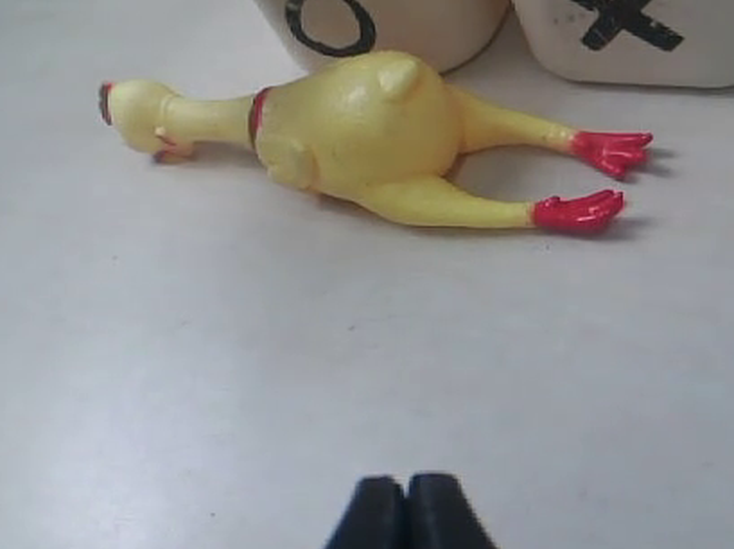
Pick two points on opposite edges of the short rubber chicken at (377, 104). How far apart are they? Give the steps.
Actual size ≈ 8.2 cm
Endpoints: (352, 201), (392, 52)
Size in pixels = √((392 - 352)² + (201 - 52)²) = 154 px
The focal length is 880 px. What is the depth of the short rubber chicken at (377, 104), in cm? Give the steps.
Distance = focal length × actual size / size in pixels = 880 × 8.2 / 154 = 46.9 cm
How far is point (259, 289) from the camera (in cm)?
50.7
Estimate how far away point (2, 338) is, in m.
0.567
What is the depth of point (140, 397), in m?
0.490
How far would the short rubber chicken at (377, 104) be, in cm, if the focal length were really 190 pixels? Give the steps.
Distance = focal length × actual size / size in pixels = 190 × 8.2 / 154 = 10.1 cm
